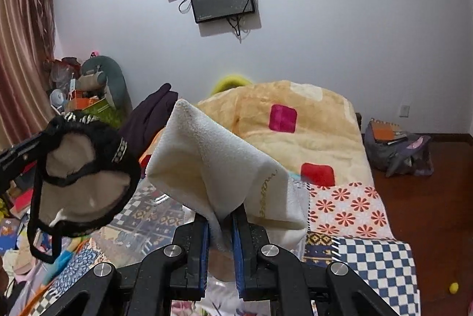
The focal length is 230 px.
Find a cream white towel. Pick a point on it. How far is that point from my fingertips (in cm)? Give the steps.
Where the fingertips would meet: at (218, 215), depth ≈ 12.9 cm
Cream white towel: at (223, 166), depth ≈ 10.7 cm
Ahead = object depth - fingertip depth = 10.7 - 12.9 = -2.2 cm
Right of the fingertips ≈ 0.2 cm
Down from the fingertips ≈ -3.0 cm
Total distance = sqrt(ahead^2 + right^2 + down^2) = sqrt((-2.2)^2 + 0.2^2 + (-3.0)^2) = 3.7 cm
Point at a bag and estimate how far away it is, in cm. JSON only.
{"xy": [398, 148], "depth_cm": 97.7}
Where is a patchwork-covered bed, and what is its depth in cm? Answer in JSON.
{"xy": [369, 250], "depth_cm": 24.7}
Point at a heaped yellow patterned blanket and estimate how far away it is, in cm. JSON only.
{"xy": [296, 115], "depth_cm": 67.4}
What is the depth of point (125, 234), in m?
0.35
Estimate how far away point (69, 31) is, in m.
1.63
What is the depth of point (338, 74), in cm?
126.2
